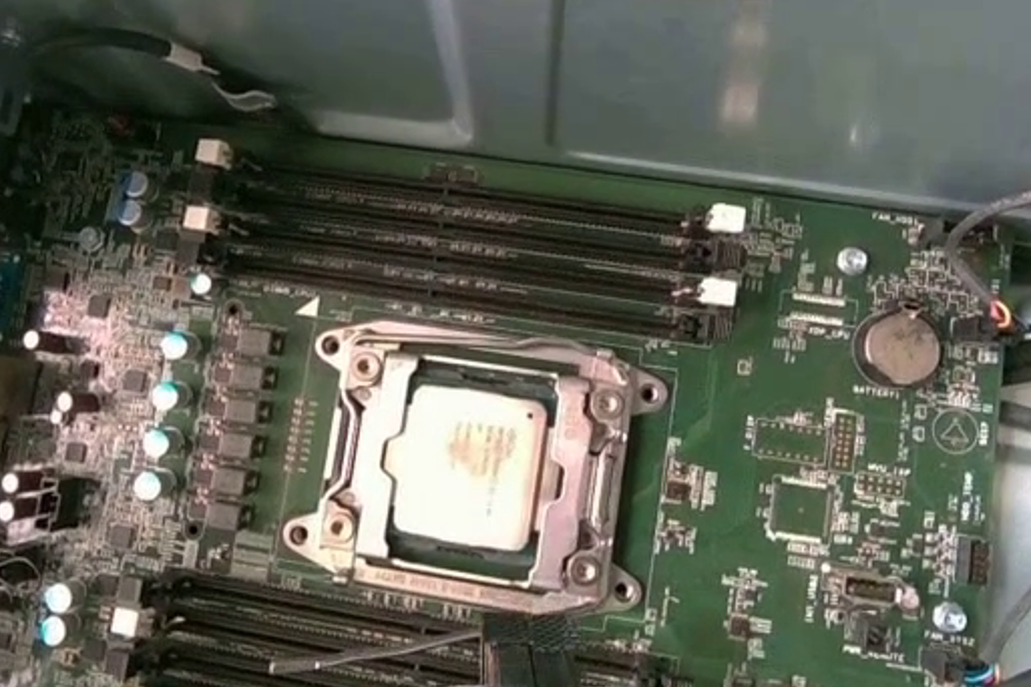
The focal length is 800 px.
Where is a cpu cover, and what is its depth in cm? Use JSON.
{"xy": [603, 452], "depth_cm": 22.1}
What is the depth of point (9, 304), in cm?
24.5
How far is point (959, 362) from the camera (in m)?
0.222
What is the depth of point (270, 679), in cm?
22.4
